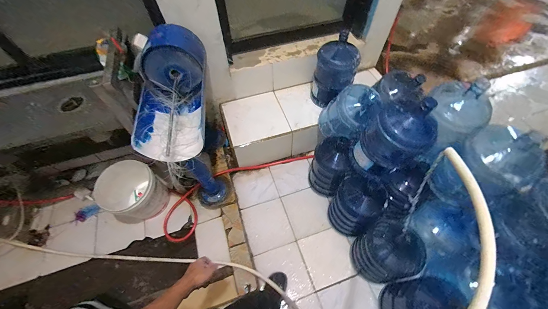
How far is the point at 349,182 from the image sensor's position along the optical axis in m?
1.300

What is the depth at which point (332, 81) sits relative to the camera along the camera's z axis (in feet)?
4.846

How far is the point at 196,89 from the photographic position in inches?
47.38

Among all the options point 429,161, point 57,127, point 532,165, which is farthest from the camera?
point 429,161

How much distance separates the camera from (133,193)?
5.208 feet

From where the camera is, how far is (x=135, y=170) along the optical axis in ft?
5.161

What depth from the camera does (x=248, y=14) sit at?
57.76 inches

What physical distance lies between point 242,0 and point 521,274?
6.174 ft

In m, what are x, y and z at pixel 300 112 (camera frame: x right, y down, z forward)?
(0.189, -0.297, 1.644)

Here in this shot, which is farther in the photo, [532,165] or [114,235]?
[114,235]

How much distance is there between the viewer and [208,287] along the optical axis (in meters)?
1.252

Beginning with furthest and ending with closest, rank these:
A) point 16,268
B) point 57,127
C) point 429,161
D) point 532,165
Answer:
point 16,268 → point 429,161 → point 57,127 → point 532,165

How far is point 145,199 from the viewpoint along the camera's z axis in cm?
131.7

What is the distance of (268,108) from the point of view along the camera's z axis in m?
1.693

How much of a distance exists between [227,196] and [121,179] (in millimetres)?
735

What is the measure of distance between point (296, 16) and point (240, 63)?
529 millimetres

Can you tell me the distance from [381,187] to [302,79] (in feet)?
3.130

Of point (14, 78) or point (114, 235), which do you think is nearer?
point (14, 78)

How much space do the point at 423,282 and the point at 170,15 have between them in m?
1.780

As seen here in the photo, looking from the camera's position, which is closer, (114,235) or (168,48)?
(168,48)

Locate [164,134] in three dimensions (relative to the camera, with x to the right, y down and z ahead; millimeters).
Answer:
(-516, -96, 1095)

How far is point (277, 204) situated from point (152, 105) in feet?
3.138

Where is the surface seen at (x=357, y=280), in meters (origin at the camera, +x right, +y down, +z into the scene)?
(0.476, 0.716, 1.314)
